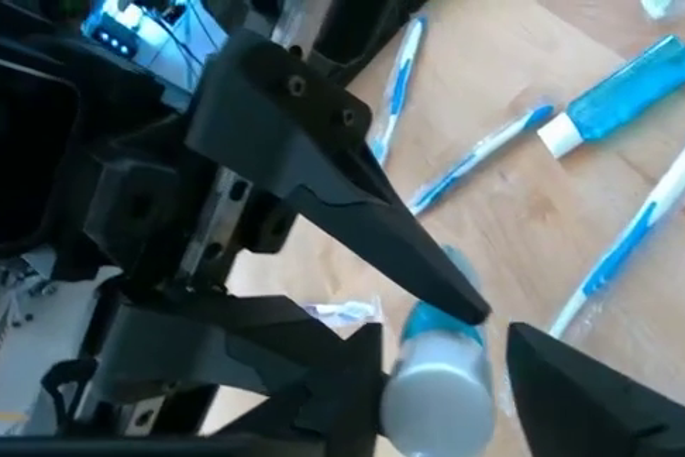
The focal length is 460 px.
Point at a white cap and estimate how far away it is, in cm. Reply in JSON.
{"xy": [560, 134], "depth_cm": 28.5}
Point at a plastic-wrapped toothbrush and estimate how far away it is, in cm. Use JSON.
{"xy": [398, 85], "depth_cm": 43.3}
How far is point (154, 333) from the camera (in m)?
0.115
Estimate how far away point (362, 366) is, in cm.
8.2
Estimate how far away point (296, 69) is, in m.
0.112
